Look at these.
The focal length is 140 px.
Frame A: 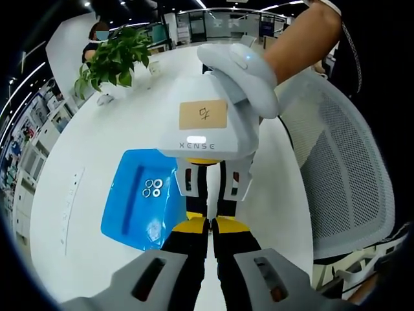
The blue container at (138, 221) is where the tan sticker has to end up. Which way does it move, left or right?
left
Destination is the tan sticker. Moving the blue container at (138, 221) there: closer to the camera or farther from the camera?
closer
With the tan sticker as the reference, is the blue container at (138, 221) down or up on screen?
down
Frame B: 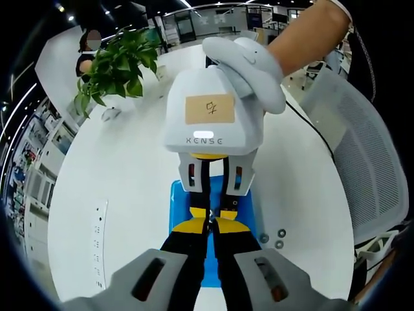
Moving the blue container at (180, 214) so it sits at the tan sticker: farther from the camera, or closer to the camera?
closer
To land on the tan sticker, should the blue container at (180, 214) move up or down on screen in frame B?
up
